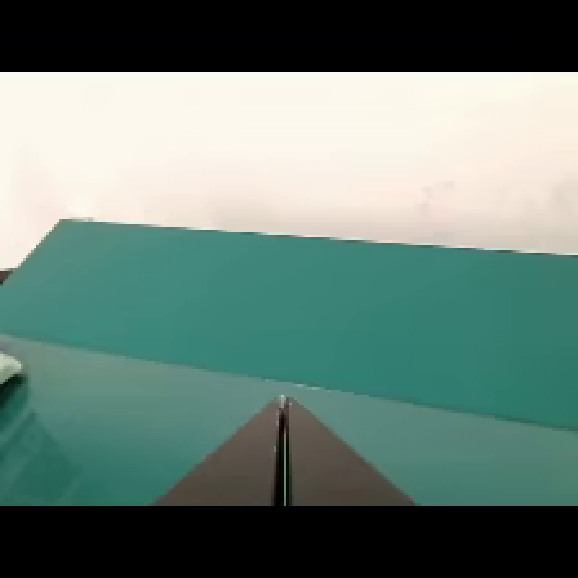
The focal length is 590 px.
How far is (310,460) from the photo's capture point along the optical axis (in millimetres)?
123

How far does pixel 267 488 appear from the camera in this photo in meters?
0.112

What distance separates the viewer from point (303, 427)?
14.2cm

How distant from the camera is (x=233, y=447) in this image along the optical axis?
0.422 ft

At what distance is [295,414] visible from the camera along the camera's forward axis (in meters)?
0.152

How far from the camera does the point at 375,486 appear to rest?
0.112m
